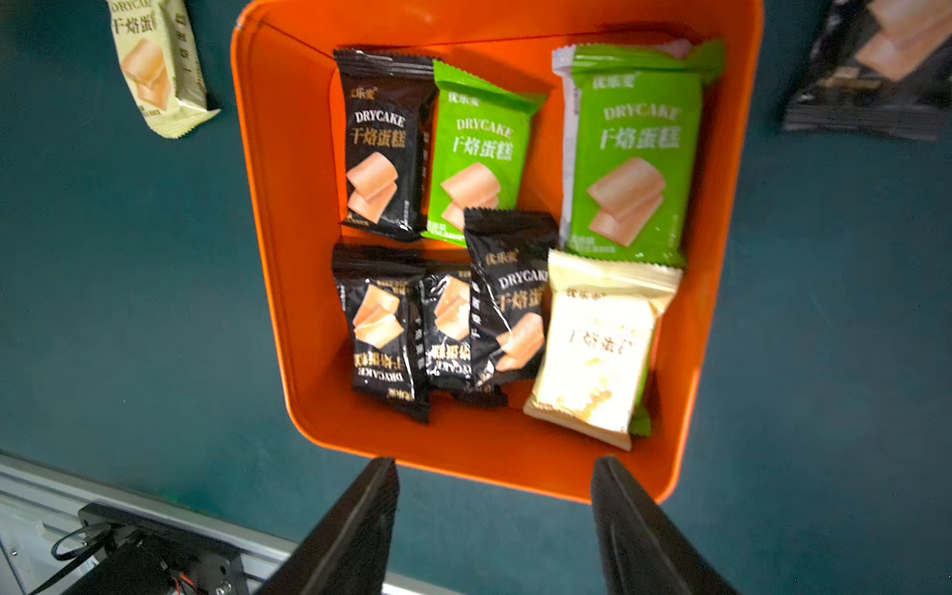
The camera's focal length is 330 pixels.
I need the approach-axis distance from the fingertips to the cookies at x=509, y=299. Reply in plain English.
Along the tool axis, the cookies at x=509, y=299 sits beyond the tool tip by 77mm.
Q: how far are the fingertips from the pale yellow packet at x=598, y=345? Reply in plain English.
The Euclidean distance from the gripper fingertips to the pale yellow packet at x=598, y=345 is 84mm.
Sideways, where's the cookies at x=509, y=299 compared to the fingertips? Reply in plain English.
The lateral shift required before the jaws line up with the cookies at x=509, y=299 is 8mm right.
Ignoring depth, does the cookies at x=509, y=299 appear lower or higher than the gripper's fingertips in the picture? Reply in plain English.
In the picture, the cookies at x=509, y=299 appears higher than the gripper's fingertips.
